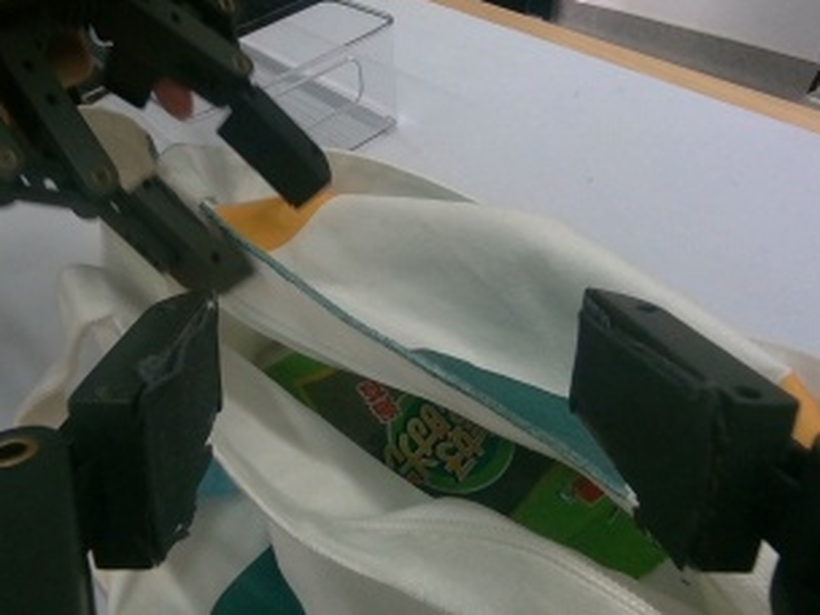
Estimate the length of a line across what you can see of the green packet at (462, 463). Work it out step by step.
Real size: about 16.5 cm
Opposite edges: (264, 369), (662, 558)
Size in pixels = sqrt((662 - 264)^2 + (558 - 369)^2) = 441 px
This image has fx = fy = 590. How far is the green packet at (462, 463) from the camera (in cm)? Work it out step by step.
Depth = focal length * real size / size in pixels = 590 * 16.5 / 441 = 22.1 cm
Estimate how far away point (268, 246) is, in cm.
27.8
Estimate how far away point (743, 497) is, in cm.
6.9
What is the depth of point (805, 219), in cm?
32.2
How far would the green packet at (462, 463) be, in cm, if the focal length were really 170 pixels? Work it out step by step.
Depth = focal length * real size / size in pixels = 170 * 16.5 / 441 = 6.4 cm
